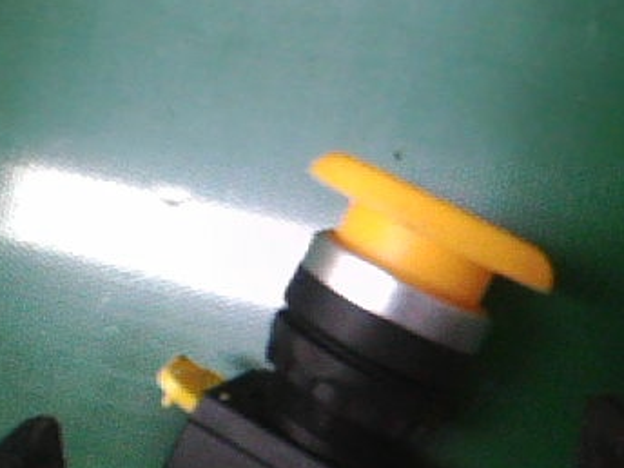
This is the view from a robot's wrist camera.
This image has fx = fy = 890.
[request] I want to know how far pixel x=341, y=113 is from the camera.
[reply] Maybe 6.1 in.
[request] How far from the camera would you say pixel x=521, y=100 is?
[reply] 5.9 in from the camera.
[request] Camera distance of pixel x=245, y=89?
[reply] I'd say 6.3 in.
